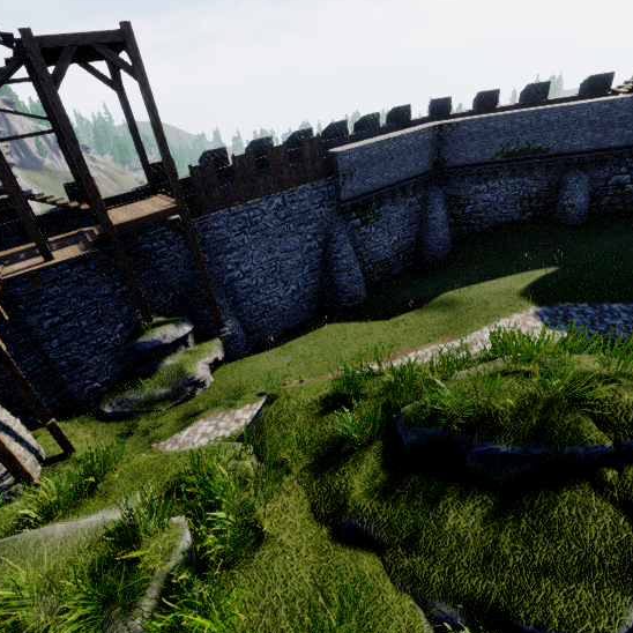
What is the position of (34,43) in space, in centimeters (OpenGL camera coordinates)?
(-855, 825, -1094)

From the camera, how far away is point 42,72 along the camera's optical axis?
36.9 feet

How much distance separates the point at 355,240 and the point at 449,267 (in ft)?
21.6

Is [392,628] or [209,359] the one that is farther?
[209,359]

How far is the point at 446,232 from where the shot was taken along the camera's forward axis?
2596 centimetres

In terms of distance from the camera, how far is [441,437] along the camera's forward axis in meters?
5.24

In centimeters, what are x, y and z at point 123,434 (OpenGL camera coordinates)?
(-763, -466, -1407)

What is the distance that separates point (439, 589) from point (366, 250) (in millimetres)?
21402

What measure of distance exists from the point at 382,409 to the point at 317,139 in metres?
16.7

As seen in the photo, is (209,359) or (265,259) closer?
(209,359)

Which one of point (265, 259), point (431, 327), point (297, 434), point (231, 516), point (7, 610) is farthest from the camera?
point (265, 259)

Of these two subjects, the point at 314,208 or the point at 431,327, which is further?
the point at 314,208

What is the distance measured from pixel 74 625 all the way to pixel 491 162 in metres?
27.7

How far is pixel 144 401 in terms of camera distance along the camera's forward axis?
15254 millimetres

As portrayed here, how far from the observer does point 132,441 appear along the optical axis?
13773 mm

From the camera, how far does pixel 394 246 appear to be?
25669 mm

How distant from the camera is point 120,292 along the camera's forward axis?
15192 millimetres

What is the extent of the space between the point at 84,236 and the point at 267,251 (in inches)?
334

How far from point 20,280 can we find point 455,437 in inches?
597

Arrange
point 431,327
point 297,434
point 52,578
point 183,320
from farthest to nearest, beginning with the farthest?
point 431,327, point 183,320, point 297,434, point 52,578

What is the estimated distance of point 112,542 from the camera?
13.9ft

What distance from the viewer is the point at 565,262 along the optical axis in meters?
20.4

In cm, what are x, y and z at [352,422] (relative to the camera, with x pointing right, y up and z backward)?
(56, -167, -583)
